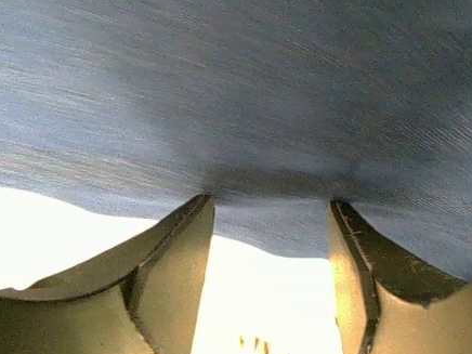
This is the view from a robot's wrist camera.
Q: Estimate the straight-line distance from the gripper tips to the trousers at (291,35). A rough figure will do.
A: 76 millimeters
